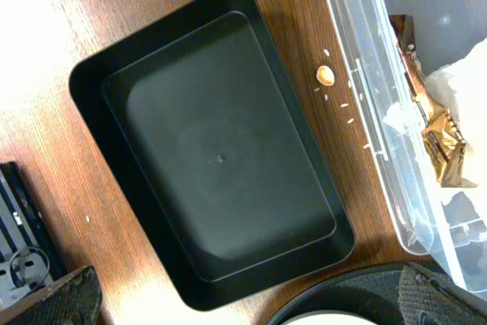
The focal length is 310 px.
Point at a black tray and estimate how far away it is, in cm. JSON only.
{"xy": [185, 95], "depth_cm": 31.3}
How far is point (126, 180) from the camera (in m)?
0.307
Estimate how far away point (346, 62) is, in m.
0.298
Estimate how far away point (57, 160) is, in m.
0.337
